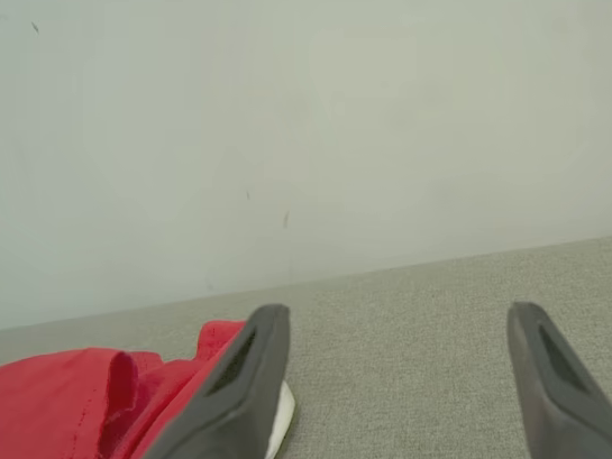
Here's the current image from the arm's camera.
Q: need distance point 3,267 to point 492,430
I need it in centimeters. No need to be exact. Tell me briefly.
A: Point 492,430 lies at a distance from point 3,267 of about 65 centimeters.
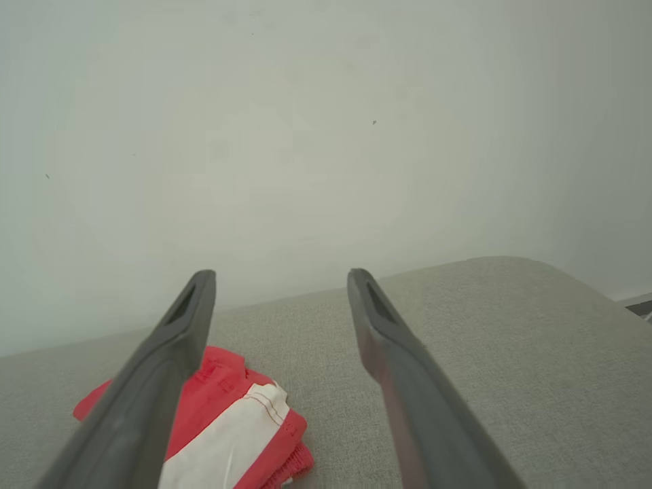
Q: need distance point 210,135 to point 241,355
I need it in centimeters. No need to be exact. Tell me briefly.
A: Point 241,355 lies at a distance from point 210,135 of about 35 centimeters.
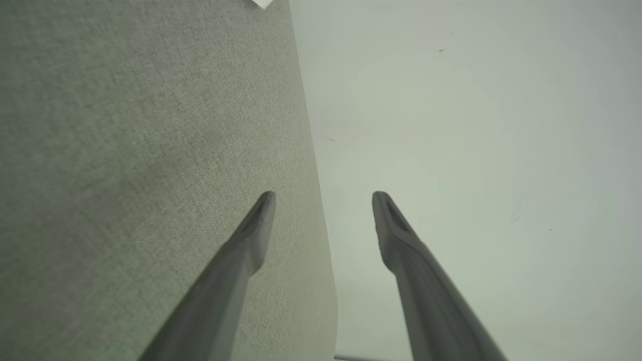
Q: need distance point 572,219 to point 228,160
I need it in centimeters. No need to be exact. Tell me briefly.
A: Point 228,160 lies at a distance from point 572,219 of about 86 centimeters.
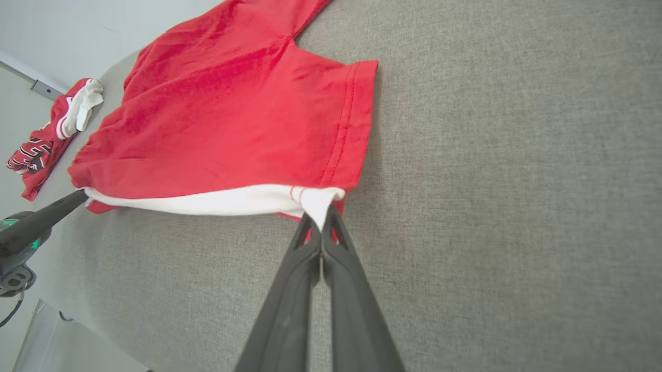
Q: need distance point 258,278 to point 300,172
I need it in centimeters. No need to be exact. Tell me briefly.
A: Point 300,172 lies at a distance from point 258,278 of about 7 centimeters.
